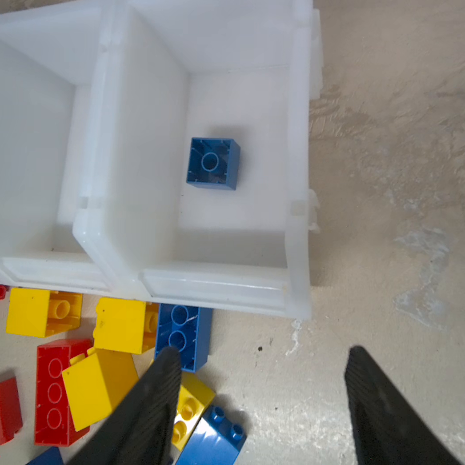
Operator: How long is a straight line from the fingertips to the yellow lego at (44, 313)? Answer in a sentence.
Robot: The gap from the gripper tips to the yellow lego at (44, 313) is around 214mm.
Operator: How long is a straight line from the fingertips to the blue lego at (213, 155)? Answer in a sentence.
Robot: The gap from the gripper tips to the blue lego at (213, 155) is around 152mm.
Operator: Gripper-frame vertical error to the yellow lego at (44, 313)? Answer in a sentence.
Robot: The gripper's vertical error to the yellow lego at (44, 313), expressed in its own frame, is 86mm down.
